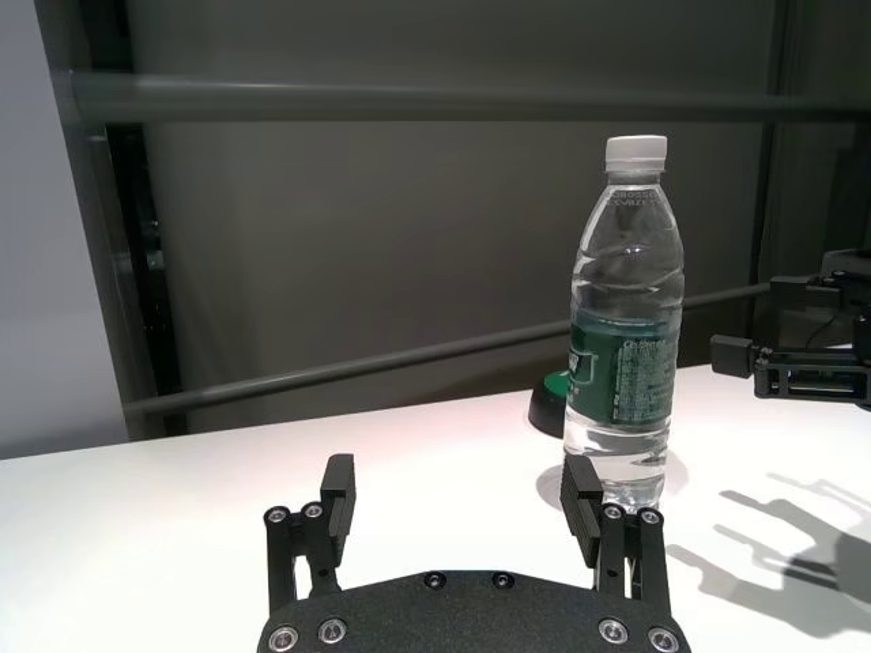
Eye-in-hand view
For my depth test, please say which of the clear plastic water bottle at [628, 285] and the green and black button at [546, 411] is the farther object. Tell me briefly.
Probably the green and black button.
